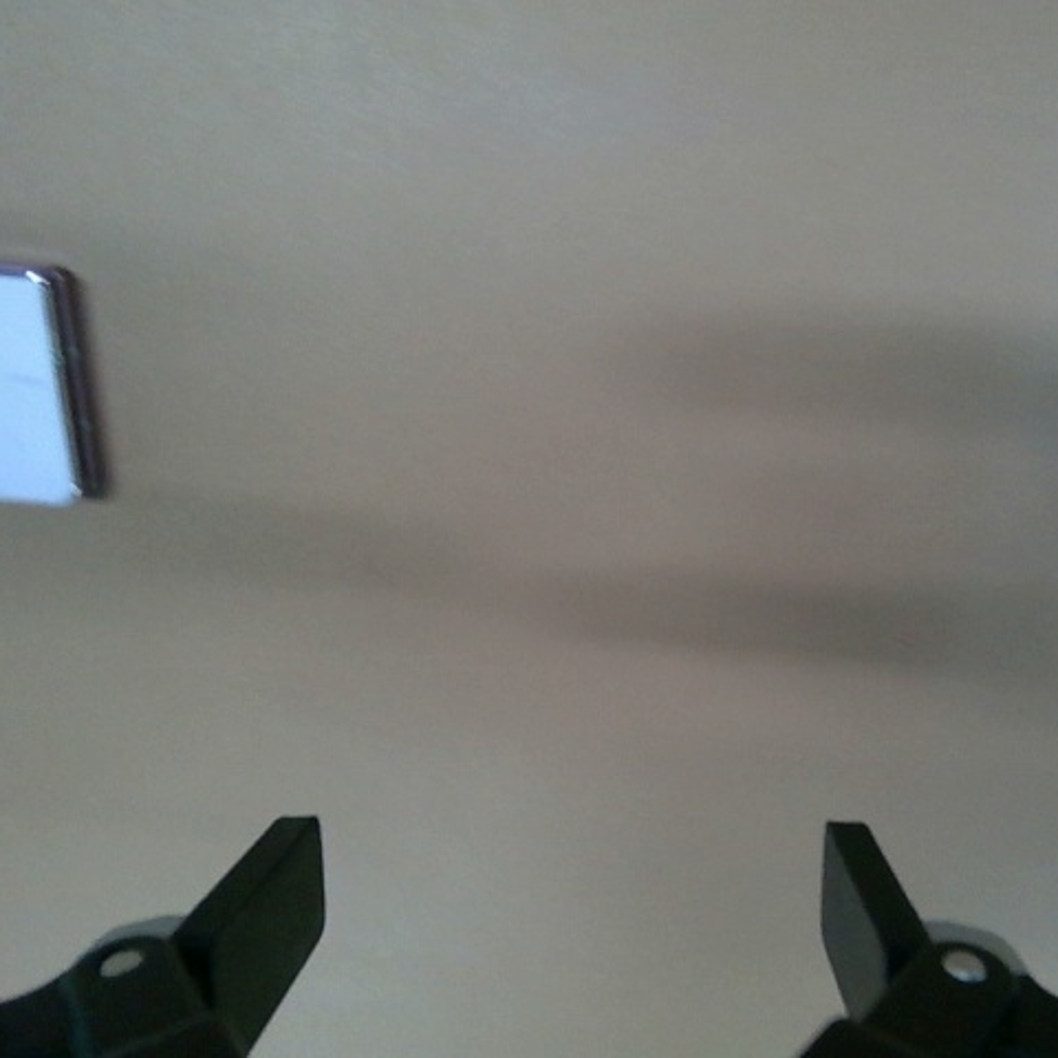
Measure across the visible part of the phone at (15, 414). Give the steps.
True size: about 8.7 cm
Endpoints: (15, 263), (15, 501)
Apparent size = 501 - 263 = 238 px
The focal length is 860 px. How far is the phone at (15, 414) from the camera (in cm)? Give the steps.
Depth = focal length * true size / apparent size = 860 * 8.7 / 238 = 31.4 cm
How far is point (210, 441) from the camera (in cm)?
32.2
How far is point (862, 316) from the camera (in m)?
0.29
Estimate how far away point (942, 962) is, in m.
0.10
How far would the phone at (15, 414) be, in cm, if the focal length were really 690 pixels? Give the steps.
Depth = focal length * true size / apparent size = 690 * 8.7 / 238 = 25.2 cm
